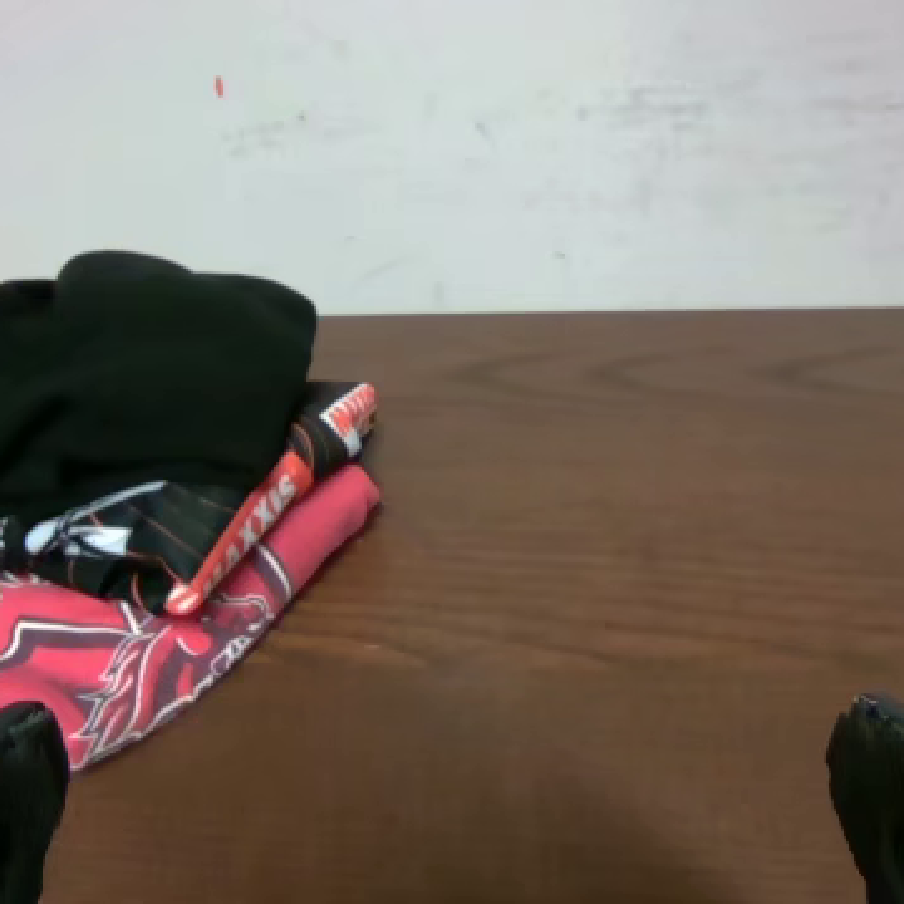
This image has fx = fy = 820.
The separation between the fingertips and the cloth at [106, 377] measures 27cm.
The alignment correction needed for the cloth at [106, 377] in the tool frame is 14cm left and 4cm down.
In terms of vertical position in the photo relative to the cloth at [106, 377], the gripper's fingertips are further down.
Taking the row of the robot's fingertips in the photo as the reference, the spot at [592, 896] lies below it.
